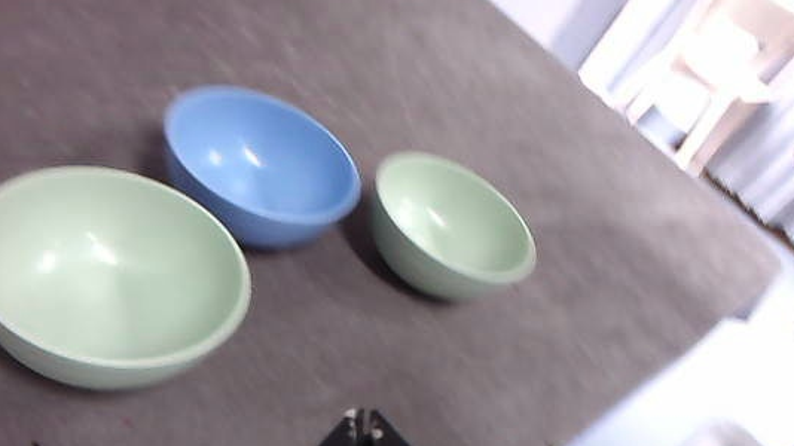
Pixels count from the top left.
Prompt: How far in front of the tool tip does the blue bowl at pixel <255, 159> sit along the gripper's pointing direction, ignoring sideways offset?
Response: About 16.3 in along the axis.

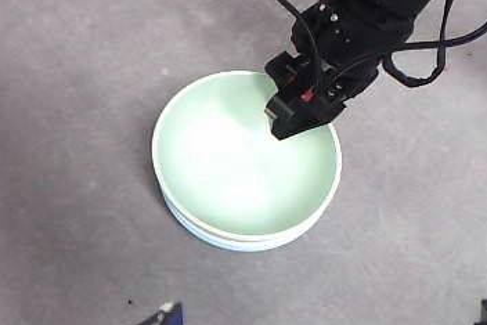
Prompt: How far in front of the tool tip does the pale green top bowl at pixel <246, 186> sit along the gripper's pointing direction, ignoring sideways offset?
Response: About 15.5 in along the axis.

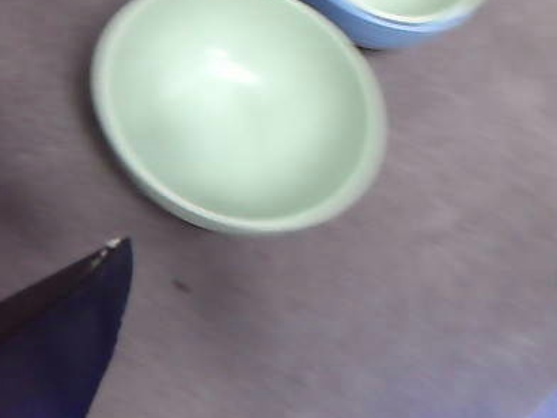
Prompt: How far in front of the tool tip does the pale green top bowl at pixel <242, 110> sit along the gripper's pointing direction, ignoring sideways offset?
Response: About 9.1 in along the axis.

